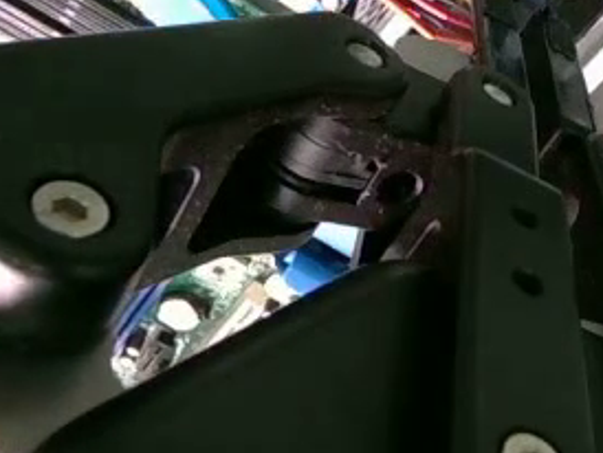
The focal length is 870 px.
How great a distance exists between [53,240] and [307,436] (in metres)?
0.025

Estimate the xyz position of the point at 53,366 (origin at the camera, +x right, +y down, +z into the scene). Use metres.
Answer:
(-0.019, 0.011, 0.076)

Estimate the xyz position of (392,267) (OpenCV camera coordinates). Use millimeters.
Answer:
(9, 4, 90)

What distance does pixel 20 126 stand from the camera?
0.259ft

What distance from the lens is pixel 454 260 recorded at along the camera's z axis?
0.086 meters

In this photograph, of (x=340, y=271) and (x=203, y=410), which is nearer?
(x=203, y=410)

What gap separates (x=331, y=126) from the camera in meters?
0.107

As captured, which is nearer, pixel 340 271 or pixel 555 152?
pixel 555 152

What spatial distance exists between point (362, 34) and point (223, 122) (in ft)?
0.097

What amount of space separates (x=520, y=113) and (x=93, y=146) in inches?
2.32

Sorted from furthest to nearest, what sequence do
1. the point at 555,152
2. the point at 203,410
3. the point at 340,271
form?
the point at 340,271 > the point at 555,152 > the point at 203,410

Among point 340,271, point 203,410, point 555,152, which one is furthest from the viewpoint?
point 340,271

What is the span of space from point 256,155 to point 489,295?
1.65 inches

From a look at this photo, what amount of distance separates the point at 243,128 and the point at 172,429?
0.124ft

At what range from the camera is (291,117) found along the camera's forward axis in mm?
102

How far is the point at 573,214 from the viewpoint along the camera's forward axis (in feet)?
0.382

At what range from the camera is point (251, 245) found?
0.386ft

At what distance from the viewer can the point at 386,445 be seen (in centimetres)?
7.3

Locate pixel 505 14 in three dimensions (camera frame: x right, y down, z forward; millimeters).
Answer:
(36, -37, 147)

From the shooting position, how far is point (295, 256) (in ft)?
0.709

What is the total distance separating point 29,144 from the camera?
7.8 cm
